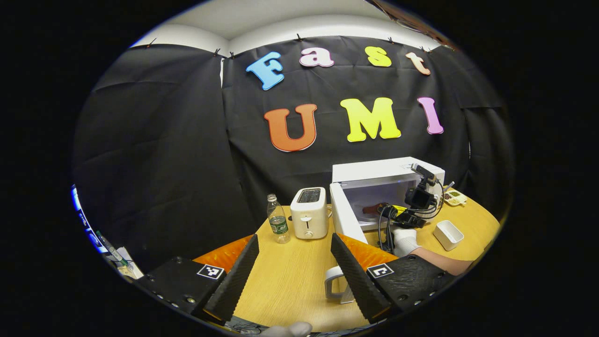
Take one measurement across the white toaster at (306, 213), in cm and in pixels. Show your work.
Physical size ≈ 11.6 cm
Edges: (291, 214), (326, 212)
Size in pixels = √((326 - 291)² + (214 - 212)²) = 35 px
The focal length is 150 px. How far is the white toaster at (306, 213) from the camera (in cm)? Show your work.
Distance from the camera = focal length × physical size / size in pixels = 150 × 11.6 / 35 = 49.7 cm
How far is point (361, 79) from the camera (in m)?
0.69
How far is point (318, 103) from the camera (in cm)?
76.7
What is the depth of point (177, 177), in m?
0.56
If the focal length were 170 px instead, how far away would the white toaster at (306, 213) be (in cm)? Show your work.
Distance from the camera = focal length × physical size / size in pixels = 170 × 11.6 / 35 = 56.3 cm
